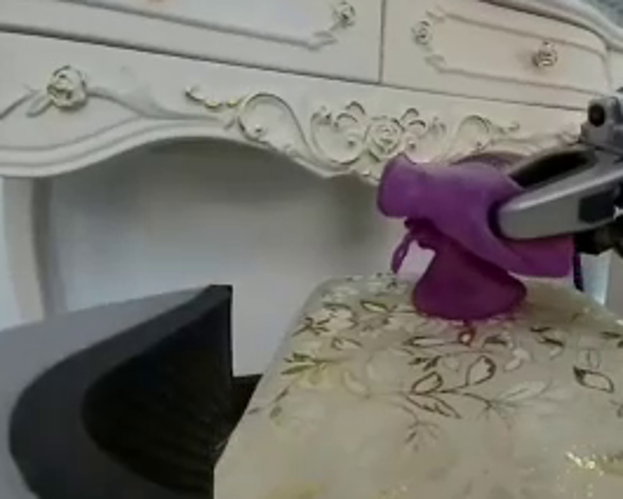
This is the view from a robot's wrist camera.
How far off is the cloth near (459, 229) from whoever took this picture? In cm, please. 20.1 cm
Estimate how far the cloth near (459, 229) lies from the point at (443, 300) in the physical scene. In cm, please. 6.1 cm
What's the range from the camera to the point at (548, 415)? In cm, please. 13.3 cm
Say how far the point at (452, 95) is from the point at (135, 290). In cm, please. 65.6 cm
